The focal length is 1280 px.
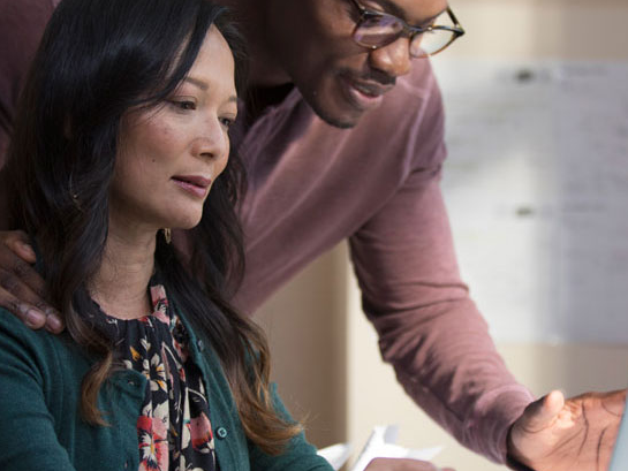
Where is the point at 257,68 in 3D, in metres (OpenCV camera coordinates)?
(-0.07, -0.22, 1.65)

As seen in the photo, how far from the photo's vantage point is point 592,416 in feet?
4.07

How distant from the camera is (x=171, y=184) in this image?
1.14 m

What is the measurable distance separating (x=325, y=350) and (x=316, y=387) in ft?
0.30

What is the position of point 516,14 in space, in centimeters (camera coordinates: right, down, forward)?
(48, -52, 297)

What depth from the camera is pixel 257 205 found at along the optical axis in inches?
70.7

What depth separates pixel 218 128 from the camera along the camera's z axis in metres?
1.16

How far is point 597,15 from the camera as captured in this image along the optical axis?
9.80 ft

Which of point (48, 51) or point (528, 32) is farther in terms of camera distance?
point (528, 32)

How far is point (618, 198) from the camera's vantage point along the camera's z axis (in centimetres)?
298

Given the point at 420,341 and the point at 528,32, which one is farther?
the point at 528,32

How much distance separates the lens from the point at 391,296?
5.99 feet

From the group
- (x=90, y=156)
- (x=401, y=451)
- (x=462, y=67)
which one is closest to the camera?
(x=90, y=156)

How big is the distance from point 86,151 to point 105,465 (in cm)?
28

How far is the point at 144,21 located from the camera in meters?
1.16

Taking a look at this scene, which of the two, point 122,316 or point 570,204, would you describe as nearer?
point 122,316

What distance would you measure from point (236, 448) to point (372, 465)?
335 millimetres

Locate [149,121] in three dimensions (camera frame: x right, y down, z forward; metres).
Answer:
(-0.15, -0.10, 1.13)

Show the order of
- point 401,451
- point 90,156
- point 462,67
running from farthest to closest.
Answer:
point 462,67, point 401,451, point 90,156

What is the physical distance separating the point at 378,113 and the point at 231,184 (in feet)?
1.58

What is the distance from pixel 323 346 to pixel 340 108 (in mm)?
1576

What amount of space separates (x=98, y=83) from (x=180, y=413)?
1.00 ft

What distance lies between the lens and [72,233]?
1.13 m
